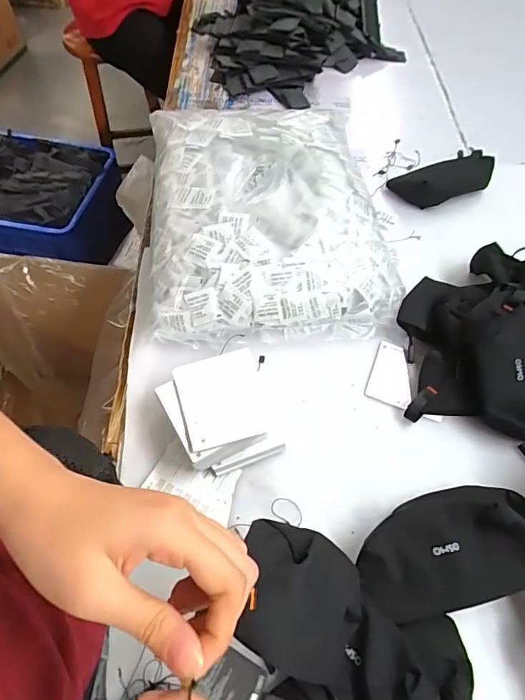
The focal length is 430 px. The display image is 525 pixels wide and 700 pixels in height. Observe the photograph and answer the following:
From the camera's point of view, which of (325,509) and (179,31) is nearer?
(325,509)

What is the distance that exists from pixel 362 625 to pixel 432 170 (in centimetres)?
76.8

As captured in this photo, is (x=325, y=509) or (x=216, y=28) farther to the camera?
(x=216, y=28)

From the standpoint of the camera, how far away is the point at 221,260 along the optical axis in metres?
0.574

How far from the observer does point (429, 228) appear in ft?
2.499

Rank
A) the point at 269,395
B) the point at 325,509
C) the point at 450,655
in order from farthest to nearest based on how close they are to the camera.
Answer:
the point at 269,395, the point at 325,509, the point at 450,655

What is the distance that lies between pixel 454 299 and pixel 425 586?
36.5 cm

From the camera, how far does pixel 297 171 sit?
668 millimetres

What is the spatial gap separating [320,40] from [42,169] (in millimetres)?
977

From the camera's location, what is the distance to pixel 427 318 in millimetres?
600

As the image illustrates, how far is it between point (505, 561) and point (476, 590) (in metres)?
0.040

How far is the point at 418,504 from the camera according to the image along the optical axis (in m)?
0.469

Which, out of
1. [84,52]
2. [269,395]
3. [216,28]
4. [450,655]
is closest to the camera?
[450,655]

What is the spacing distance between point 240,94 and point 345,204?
47.9cm

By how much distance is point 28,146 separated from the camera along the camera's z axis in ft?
5.048

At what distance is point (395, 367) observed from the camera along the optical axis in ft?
1.972

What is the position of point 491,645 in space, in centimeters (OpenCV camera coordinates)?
(23.4, 30.1, 44.3)

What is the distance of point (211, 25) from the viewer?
3.562 ft

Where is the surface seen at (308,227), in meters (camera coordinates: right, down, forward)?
(0.067, -0.177, 0.626)

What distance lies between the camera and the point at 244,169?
0.647m

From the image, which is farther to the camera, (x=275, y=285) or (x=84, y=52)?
(x=84, y=52)

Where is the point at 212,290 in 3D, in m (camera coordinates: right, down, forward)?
(-0.064, -0.077, 0.563)

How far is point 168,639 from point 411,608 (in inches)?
12.85
